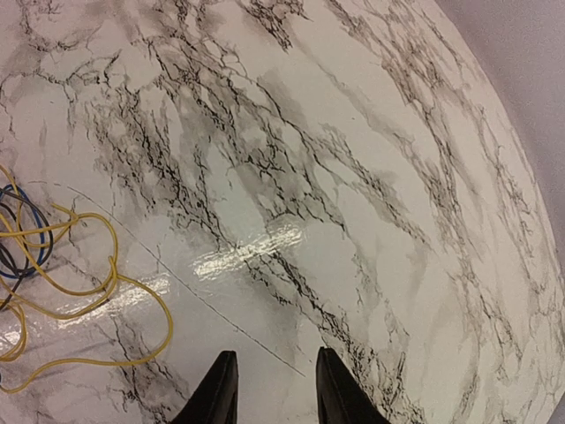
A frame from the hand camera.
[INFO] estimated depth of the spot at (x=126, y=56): 0.187 metres.
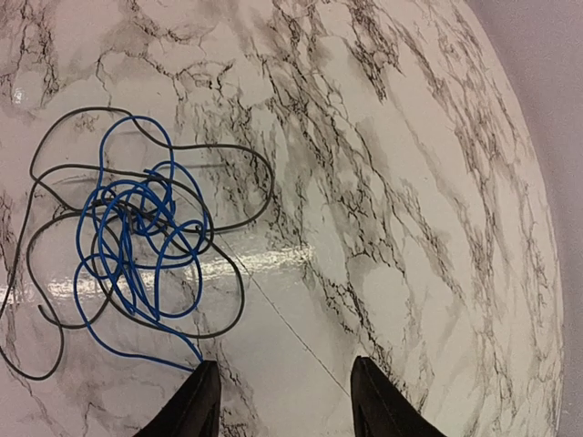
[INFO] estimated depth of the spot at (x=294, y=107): 0.224 metres.
